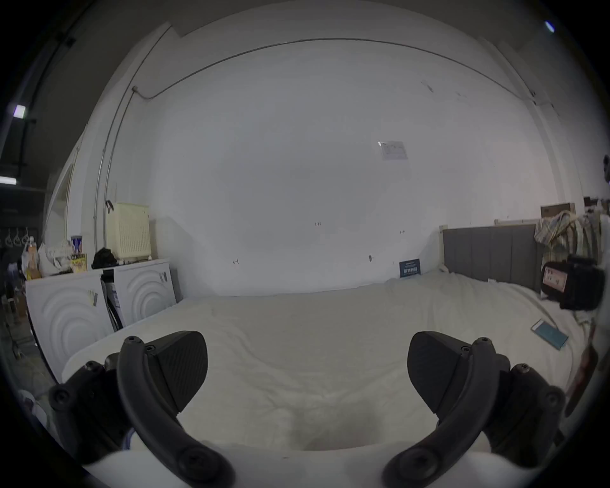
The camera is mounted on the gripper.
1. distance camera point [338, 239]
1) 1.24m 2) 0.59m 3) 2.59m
1
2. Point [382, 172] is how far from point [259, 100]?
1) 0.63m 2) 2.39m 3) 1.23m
3
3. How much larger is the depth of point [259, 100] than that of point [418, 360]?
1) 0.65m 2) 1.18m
2
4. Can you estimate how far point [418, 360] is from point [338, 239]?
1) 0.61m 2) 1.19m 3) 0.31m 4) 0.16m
2
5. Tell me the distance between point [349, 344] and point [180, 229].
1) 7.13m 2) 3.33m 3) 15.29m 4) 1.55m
4
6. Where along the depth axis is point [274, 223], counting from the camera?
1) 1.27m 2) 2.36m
1
